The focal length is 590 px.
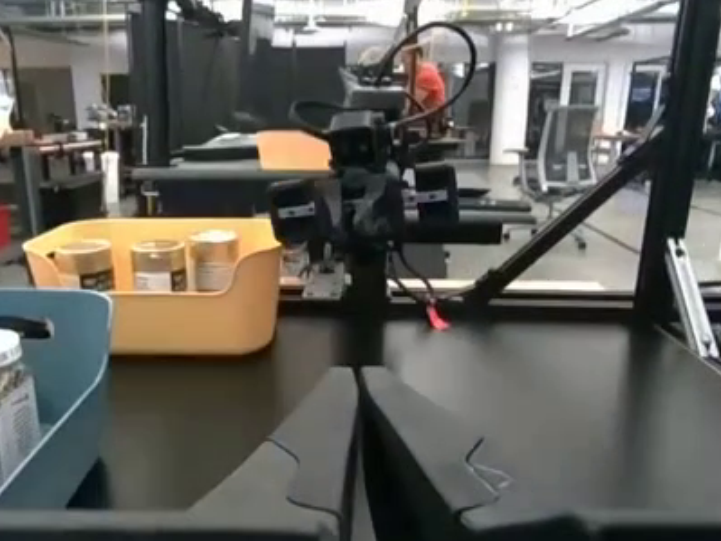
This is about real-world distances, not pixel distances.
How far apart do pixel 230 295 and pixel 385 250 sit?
0.246 metres

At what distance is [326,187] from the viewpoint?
585 mm

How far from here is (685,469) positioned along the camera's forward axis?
1.487ft

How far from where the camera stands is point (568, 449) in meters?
0.473

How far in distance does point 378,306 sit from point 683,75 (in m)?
0.445

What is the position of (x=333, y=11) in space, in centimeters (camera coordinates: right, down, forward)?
(-20.3, -182.0, 416.9)

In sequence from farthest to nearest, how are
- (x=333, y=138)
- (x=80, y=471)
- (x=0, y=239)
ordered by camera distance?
(x=0, y=239) → (x=333, y=138) → (x=80, y=471)

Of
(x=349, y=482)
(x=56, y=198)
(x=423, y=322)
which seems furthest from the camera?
(x=56, y=198)

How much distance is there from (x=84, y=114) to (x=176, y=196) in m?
4.401

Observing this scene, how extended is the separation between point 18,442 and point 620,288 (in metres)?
0.768

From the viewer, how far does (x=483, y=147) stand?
4.963 metres

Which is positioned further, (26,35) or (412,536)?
(26,35)

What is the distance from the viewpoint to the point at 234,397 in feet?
1.767

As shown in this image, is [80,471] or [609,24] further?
[609,24]

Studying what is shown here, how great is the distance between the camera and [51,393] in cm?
45.0

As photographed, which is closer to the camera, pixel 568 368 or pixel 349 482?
pixel 349 482

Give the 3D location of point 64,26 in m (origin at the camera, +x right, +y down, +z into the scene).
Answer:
(-2.494, -2.053, 4.730)

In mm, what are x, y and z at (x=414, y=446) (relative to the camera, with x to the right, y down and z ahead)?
(7, 22, 73)

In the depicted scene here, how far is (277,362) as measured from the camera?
614 mm

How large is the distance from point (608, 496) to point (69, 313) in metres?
0.420

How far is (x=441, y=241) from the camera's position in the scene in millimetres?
596

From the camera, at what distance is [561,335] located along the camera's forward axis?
713mm

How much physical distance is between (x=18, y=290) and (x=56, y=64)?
526.3 centimetres
